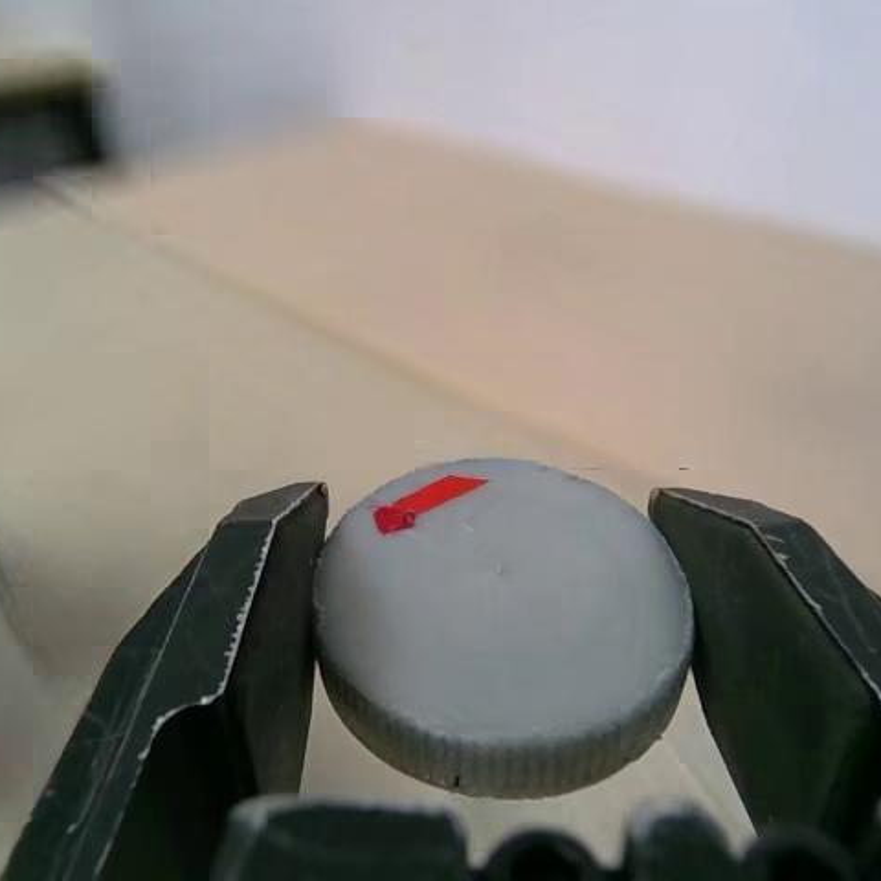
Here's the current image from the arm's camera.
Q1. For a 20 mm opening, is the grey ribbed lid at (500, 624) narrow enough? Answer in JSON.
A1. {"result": false}

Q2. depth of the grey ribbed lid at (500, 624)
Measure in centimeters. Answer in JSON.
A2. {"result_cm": 8.1}

